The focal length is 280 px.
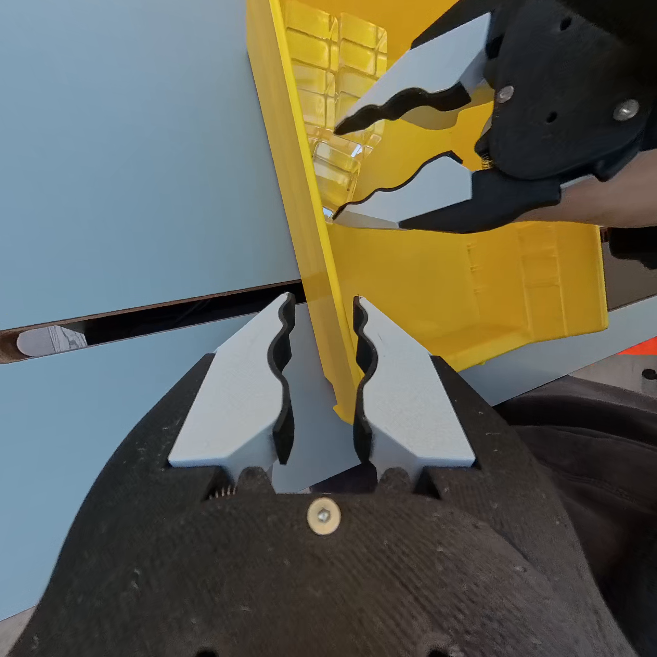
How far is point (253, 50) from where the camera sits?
18.3cm

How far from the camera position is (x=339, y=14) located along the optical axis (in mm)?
201

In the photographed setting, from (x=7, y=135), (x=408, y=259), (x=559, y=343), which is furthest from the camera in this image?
(x=559, y=343)

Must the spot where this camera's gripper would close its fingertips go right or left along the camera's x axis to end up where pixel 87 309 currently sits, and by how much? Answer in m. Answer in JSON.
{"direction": "left", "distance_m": 0.161}

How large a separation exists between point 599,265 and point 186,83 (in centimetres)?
33.0

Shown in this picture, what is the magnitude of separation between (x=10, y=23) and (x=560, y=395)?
1.755ft

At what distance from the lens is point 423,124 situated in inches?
7.46

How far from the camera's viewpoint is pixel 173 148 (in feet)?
0.646

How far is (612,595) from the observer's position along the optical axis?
0.162 m

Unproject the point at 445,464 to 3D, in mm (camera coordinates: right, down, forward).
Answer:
(27, 31, 63)

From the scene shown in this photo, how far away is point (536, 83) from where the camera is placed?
107 mm

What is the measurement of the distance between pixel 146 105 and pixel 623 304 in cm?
59.6

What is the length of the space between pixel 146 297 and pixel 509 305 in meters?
0.313

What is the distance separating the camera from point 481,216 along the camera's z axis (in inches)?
5.09

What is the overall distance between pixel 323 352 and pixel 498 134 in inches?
6.09

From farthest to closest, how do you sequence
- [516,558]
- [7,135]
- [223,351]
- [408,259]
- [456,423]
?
[408,259], [7,135], [223,351], [456,423], [516,558]

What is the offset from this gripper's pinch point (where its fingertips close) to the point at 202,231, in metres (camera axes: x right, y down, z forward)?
(-0.094, -0.058, 0.053)

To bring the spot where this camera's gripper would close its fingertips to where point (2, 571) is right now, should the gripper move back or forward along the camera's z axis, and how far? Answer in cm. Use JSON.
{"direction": "forward", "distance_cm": 2.1}

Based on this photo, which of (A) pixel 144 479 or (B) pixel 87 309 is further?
(B) pixel 87 309

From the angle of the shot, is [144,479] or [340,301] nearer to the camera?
[144,479]

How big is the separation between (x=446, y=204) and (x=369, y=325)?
0.080 m

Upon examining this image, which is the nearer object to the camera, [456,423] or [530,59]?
[456,423]

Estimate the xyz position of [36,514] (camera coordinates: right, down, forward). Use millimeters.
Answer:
(-189, 120, 178)

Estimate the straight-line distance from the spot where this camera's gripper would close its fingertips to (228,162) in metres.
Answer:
0.147

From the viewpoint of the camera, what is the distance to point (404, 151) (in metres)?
0.259

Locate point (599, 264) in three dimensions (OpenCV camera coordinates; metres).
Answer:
(0.202, -0.048, 0.205)

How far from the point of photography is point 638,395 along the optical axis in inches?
11.64
